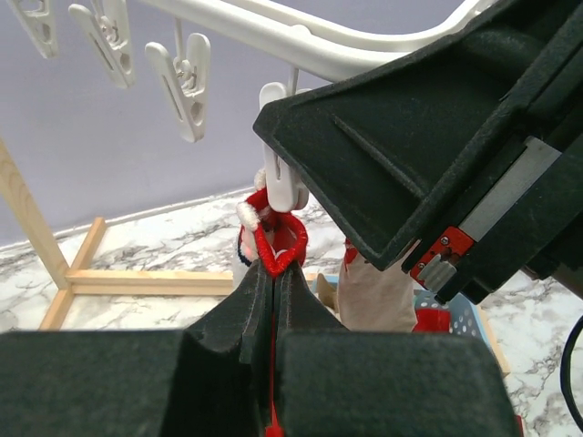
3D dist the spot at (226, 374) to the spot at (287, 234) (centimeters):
11.0
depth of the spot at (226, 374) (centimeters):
4.9
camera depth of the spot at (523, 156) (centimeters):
8.6
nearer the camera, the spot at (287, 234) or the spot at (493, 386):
spot at (493, 386)
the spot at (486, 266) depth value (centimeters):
8.5
